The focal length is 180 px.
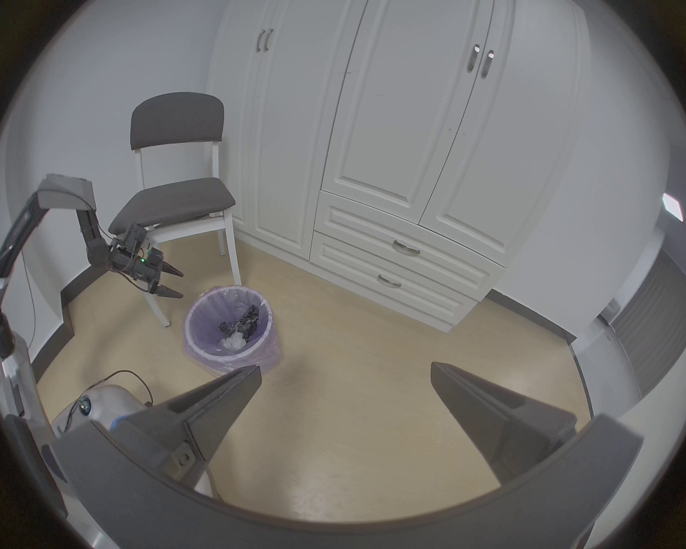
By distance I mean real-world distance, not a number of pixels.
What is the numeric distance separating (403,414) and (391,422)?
5.8 cm

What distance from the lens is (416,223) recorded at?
0.636 m

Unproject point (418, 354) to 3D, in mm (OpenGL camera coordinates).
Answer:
(330, -346, -744)

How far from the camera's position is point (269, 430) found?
1.374ft

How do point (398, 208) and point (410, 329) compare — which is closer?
point (398, 208)

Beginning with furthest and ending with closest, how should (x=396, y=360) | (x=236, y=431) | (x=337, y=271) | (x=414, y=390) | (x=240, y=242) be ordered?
(x=240, y=242)
(x=337, y=271)
(x=396, y=360)
(x=414, y=390)
(x=236, y=431)

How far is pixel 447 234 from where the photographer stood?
2.007 ft

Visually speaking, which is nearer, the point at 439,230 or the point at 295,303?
the point at 439,230

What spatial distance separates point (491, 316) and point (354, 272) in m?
1.039

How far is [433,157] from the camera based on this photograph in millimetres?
495

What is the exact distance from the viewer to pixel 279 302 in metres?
0.796

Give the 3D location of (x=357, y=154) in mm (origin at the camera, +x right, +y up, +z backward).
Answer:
(49, 418, -578)

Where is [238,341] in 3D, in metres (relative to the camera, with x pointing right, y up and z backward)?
(-0.307, -0.197, -0.484)

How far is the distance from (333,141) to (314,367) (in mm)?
810

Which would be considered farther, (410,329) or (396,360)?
(410,329)

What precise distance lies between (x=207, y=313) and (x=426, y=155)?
821 millimetres

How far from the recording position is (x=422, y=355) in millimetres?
743

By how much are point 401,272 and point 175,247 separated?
1284 mm

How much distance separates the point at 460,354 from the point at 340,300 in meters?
0.658

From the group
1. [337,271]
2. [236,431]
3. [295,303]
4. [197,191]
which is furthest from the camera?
[337,271]

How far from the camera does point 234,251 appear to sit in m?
0.587

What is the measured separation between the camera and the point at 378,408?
1.770 feet

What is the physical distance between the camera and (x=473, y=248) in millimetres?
596
